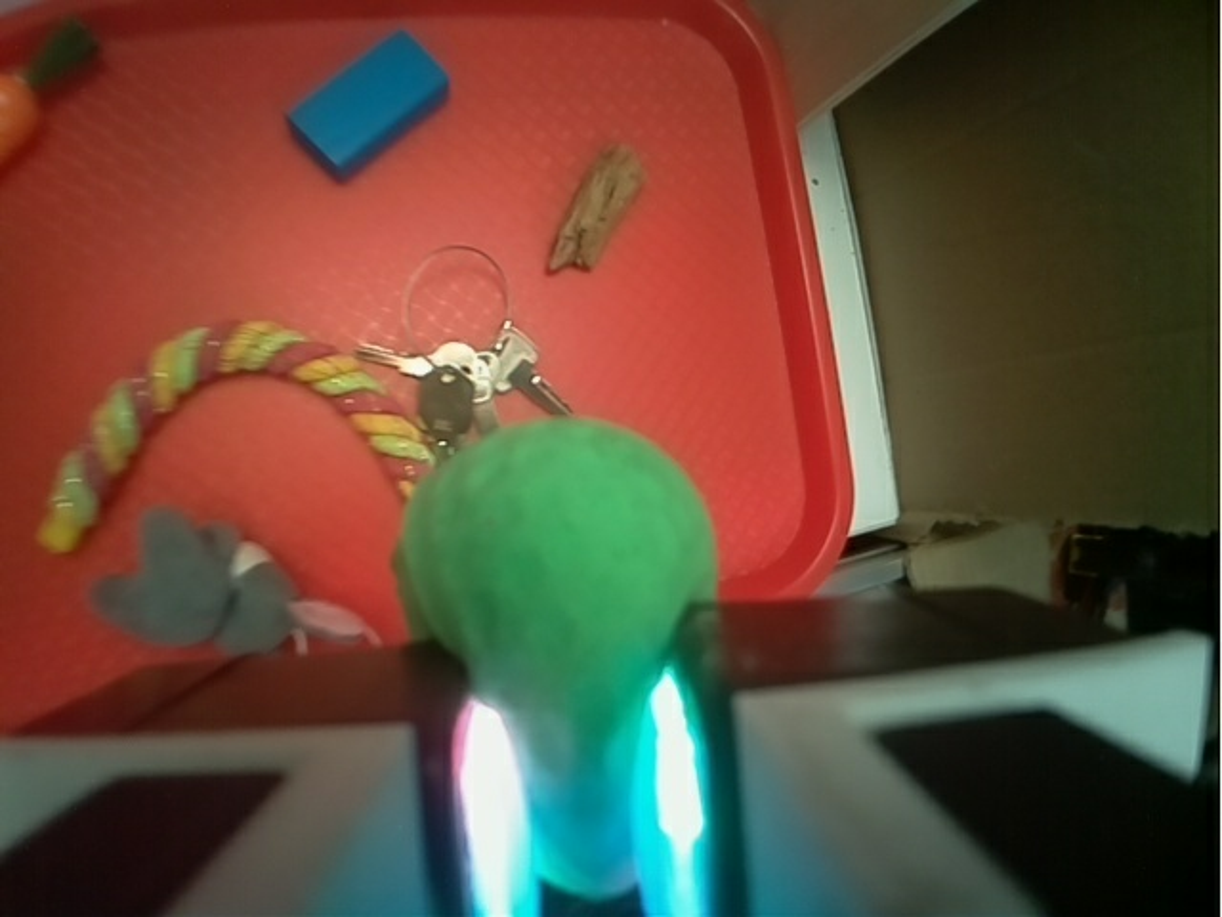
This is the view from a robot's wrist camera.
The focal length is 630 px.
* **the blue block seen at (x=384, y=94) aperture needed:** 1.2 inches
* **the carrot seen at (x=73, y=42) depth from viewpoint:** 8.0 inches
